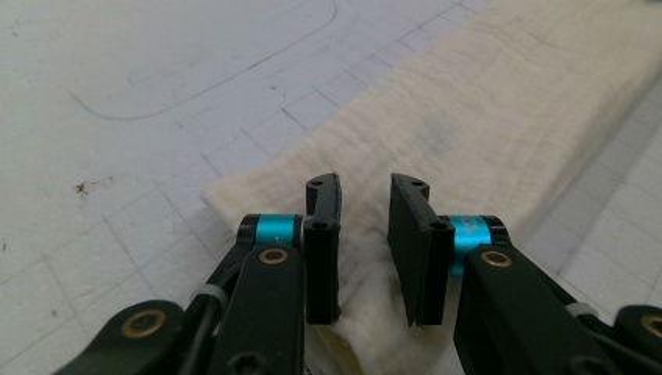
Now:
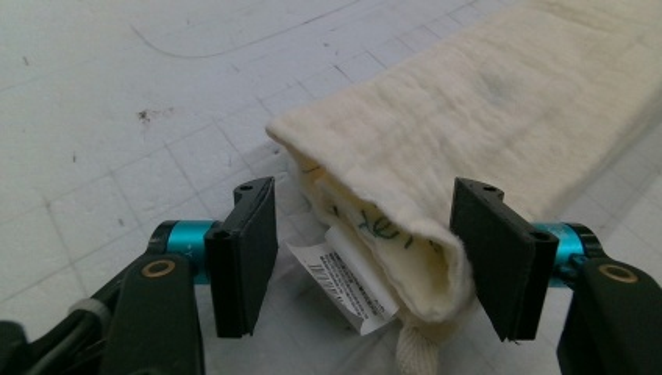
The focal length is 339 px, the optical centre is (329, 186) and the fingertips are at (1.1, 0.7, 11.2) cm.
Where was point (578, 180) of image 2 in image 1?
[530, 210]
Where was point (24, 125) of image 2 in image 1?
out of view
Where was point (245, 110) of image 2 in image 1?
[190, 169]
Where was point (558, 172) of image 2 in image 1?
[510, 204]
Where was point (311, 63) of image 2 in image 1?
[258, 109]
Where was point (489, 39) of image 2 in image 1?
[430, 75]
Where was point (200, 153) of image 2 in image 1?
[142, 223]
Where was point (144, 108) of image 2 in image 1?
[82, 180]
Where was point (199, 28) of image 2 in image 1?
[140, 86]
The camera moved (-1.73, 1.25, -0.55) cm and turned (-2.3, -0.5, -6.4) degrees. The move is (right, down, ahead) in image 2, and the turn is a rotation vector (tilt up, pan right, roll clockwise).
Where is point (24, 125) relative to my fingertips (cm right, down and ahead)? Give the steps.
Match in image 1: out of view, so can't triangulate
Estimated depth ≈ 11.8 cm
Right of the camera ≈ -10.8 cm
Down from the camera ≈ -2.1 cm
Offset = (right, down, depth) − fingertips = (-10.8, -2.1, 11.8) − (1.1, 0.7, 11.2) = (-11.9, -2.8, 0.6) cm
Between the fingers? no
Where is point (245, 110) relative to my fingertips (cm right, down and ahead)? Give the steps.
Match in image 1: (190, 169)
Lens distortion: small
Without the rotation = (190, 169) rotated by (2.3, 0.5, 6.4) degrees = (196, 140)
Shift in x = 196 − 245 = -49 px
Pixels from centre = 196 − 329 = -133 px
Depth = (focal length × move right − pixels from centre × move ahead) ÷ shift = (339 × (-1.73) − (-133) × (-0.55)) ÷ (-49) = (-586.47 − 73.15) ÷ (-49) = -659.62 ÷ (-49) = 13.5 cm
Right of the camera = (x − centre x) × depth ÷ focal length = (245 − 329) × 13.5 ÷ 339 = -3.3 cm
Down from the camera = (y − centre y) × depth ÷ focal length = (110 − 186) × 13.5 ÷ 339 = -3.0 cm
Offset = (right, down, depth) − fingertips = (-3.3, -3.0, 13.5) − (1.1, 0.7, 11.2) = (-4.4, -3.7, 2.3) cm
Between the fingers? no
